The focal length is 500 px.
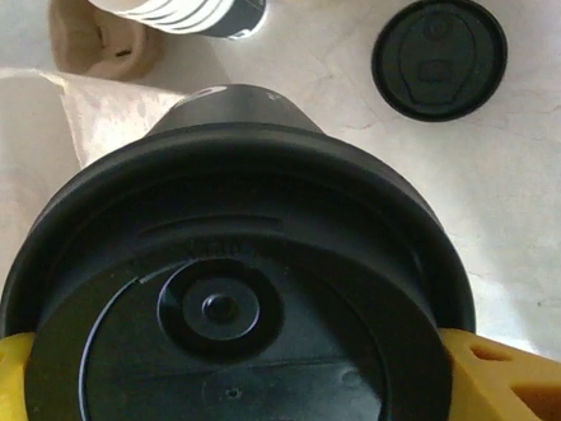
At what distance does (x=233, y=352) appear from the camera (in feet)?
0.265

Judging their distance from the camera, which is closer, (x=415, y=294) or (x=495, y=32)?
(x=415, y=294)

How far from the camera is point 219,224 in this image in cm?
7.0

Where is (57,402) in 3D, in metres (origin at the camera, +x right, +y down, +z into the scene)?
(-0.036, 0.031, 0.079)

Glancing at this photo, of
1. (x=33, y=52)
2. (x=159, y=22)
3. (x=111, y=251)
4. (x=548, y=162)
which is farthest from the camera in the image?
(x=33, y=52)

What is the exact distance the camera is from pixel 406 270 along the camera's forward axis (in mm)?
82

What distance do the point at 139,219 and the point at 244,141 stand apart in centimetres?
2.0

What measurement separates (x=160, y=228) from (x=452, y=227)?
0.387m

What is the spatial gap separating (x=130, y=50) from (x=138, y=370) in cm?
44.2

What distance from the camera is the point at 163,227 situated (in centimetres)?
7.1

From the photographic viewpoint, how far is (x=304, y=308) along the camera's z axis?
0.077 meters

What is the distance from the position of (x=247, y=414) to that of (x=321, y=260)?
0.031 m

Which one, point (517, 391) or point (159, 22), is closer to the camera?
point (517, 391)

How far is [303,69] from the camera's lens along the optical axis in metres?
0.445

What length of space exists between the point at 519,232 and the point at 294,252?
385 mm

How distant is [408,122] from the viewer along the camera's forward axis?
0.424m

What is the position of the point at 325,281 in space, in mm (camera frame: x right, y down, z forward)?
(6, 10, 74)

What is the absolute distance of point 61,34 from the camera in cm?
44.2

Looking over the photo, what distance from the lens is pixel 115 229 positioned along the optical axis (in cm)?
7.5

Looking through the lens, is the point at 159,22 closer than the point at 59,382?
No

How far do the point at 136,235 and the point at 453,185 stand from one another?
38.4cm

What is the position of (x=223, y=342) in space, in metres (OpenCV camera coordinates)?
(-0.009, 0.021, 0.081)

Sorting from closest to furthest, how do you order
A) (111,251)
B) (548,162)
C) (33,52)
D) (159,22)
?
(111,251)
(159,22)
(548,162)
(33,52)
